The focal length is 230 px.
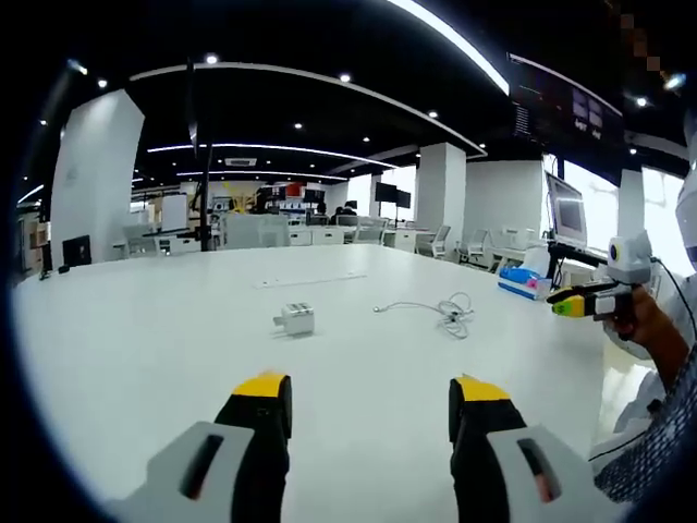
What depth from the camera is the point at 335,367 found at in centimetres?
23.6

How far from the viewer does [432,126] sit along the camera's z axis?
11.646ft

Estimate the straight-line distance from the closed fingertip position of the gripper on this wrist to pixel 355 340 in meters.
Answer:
0.18

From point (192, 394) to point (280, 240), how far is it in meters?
1.50

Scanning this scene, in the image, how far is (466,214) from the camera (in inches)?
200.76

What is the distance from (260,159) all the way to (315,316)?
605.8cm

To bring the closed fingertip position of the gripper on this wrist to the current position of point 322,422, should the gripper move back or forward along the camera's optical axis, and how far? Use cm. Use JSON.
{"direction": "forward", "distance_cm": 3.3}

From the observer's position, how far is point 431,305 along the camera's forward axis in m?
0.43

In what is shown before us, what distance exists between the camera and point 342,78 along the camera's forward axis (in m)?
2.03

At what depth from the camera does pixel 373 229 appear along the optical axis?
3.05 m

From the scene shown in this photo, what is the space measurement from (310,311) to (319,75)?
2.81m

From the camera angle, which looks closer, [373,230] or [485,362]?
[485,362]

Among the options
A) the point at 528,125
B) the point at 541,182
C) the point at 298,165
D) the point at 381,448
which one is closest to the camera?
the point at 381,448

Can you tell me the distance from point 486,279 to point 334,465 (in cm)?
68.8

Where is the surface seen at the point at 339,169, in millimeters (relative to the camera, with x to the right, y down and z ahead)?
(-657, -2581, 5590)

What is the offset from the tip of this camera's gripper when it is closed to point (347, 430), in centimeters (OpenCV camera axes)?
(-1.1, 7.9, 2.6)

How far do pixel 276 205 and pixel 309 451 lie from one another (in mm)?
5366

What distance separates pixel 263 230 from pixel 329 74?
2075mm

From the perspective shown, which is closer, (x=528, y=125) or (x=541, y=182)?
(x=528, y=125)

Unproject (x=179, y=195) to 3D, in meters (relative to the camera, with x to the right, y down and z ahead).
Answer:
(-1.872, -0.737, 1.675)

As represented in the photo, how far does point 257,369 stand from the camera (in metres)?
0.21

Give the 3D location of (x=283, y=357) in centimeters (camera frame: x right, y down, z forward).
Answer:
(-9.4, 10.4, 24.3)

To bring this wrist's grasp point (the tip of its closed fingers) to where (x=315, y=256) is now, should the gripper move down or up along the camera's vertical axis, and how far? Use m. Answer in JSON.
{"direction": "up", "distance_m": 0.097}

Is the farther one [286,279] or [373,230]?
[373,230]

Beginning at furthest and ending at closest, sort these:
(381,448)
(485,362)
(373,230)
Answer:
1. (373,230)
2. (485,362)
3. (381,448)

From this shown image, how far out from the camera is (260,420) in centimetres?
6.4

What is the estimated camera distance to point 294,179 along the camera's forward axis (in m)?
5.59
